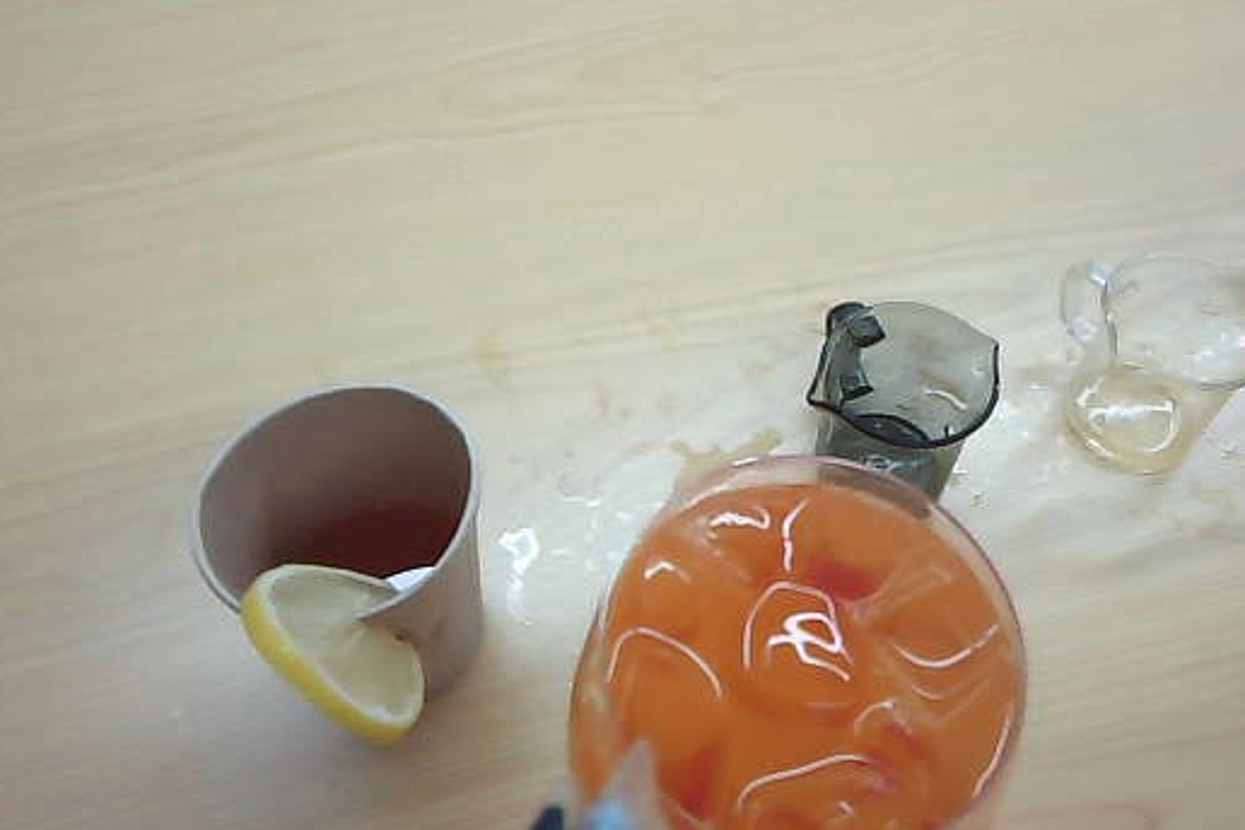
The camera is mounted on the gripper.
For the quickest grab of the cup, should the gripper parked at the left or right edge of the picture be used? Left.
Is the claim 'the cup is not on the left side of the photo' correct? No.
